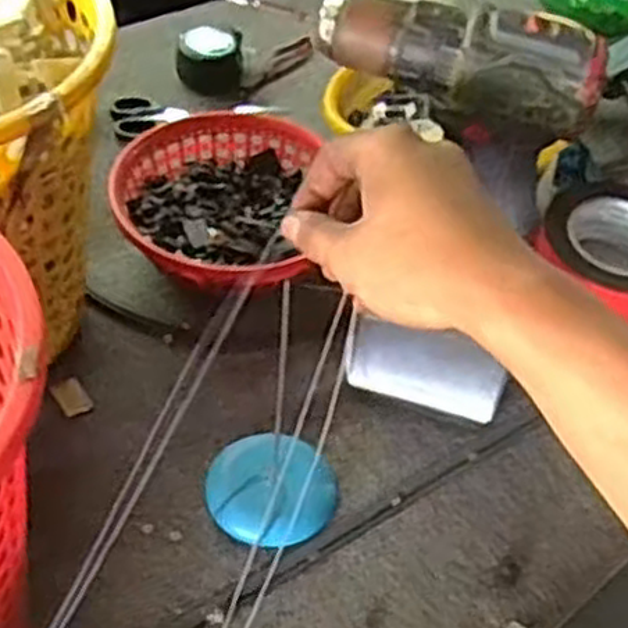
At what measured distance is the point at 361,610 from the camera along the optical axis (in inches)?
23.86

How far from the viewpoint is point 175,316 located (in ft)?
2.49

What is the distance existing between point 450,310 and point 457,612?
0.28 m

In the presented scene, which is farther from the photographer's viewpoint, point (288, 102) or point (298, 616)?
point (288, 102)

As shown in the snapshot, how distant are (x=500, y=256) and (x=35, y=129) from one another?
256mm

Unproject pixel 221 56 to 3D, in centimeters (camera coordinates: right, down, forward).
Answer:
(-8.9, -24.8, 94.8)

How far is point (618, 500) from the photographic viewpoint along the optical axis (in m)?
0.40

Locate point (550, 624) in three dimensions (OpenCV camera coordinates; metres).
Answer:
(0.153, 0.200, 0.619)

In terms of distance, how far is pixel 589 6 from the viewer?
103.6 centimetres

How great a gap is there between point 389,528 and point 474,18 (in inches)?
12.94

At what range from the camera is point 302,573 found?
2.044ft

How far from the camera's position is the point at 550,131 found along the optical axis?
0.53 m

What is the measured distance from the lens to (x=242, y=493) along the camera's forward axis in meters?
0.64

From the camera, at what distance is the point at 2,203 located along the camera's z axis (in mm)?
550

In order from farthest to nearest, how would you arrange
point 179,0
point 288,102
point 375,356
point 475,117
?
point 179,0, point 288,102, point 375,356, point 475,117

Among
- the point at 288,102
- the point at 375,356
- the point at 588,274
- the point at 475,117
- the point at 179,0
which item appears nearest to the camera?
the point at 475,117

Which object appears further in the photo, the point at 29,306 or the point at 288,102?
the point at 288,102

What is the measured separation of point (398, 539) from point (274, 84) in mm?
531

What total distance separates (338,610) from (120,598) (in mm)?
137

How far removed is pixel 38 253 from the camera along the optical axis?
0.60 metres

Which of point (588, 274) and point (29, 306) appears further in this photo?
point (588, 274)

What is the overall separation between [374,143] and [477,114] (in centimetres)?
11.4

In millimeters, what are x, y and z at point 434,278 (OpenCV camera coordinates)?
(52, -15, 420)
